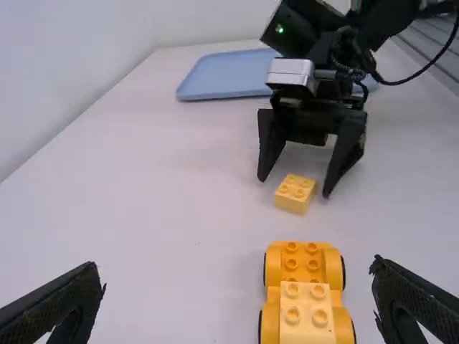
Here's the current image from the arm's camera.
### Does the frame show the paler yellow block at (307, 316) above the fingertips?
No.

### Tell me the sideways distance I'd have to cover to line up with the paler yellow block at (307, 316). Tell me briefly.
Maybe 0.043 meters to the right.

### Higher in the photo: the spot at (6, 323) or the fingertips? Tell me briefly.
In the photo, the fingertips appear higher than the spot at (6, 323).

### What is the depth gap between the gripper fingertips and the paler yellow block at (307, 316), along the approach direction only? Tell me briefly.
0.044 meters from the fingertips.

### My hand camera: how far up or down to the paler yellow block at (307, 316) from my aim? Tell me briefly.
Just 0.079 meters down.

